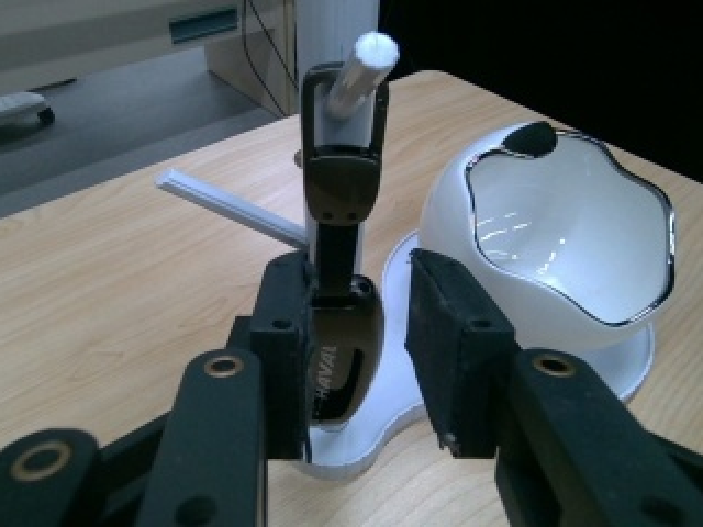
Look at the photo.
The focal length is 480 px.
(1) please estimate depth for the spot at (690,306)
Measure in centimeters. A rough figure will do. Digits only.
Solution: 34
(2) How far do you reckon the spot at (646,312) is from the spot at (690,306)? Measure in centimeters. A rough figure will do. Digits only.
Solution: 14
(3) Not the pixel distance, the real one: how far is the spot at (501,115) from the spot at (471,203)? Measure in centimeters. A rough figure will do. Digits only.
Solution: 34
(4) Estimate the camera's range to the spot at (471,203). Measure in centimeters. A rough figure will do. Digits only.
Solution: 24
